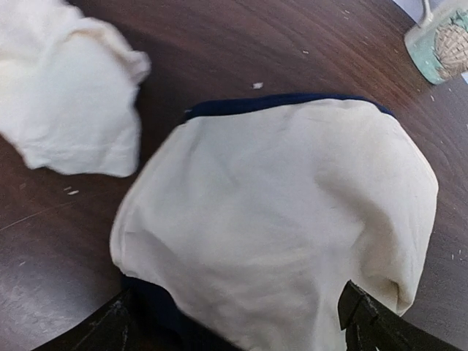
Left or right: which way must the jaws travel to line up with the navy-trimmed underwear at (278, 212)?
right

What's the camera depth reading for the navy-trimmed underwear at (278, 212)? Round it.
11 cm

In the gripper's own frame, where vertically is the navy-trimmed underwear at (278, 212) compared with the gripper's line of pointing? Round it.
up: 3 cm

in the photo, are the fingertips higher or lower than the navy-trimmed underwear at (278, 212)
lower

